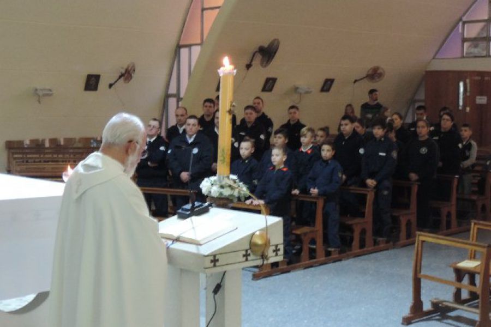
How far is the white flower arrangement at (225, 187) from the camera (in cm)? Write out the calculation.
Edge pixels: (199, 185), (250, 193)
Real size: about 27.7 cm
Size in the image = sqrt((250 - 199)^2 + (193 - 185)^2) = 52 px
Focal length: about 780 px
Distance from the camera = focal length * real size / size in the image = 780 * 27.7 / 52 = 415.5 cm
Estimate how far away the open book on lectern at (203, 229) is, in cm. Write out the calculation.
Edge pixels: (161, 228), (229, 232)
Real size: about 31.5 cm
Size in the image = sqrt((229 - 161)^2 + (232 - 228)^2) = 68 px
Distance from the camera = focal length * real size / size in the image = 780 * 31.5 / 68 = 361.3 cm
